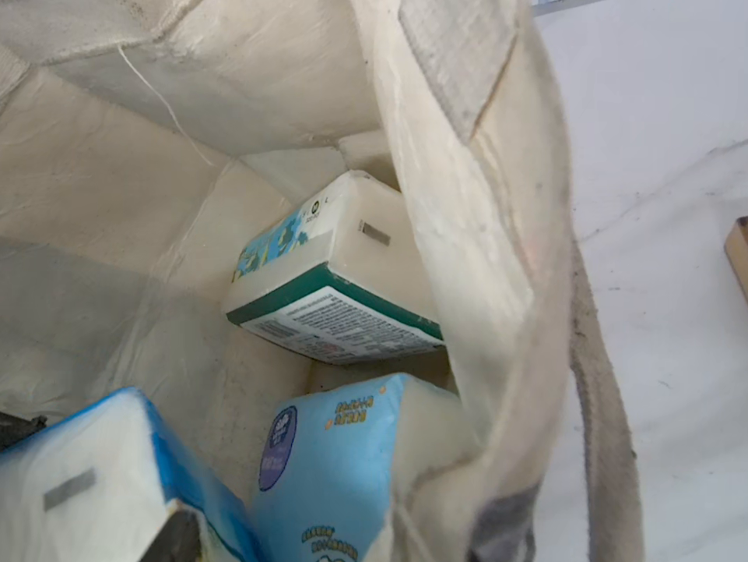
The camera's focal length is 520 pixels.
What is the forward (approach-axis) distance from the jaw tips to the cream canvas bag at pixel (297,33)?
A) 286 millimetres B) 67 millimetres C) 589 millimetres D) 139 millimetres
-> D) 139 millimetres
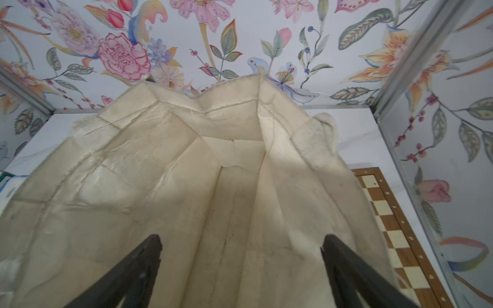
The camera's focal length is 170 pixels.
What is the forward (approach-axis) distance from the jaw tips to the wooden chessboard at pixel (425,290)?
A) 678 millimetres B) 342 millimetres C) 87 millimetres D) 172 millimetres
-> C) 87 millimetres
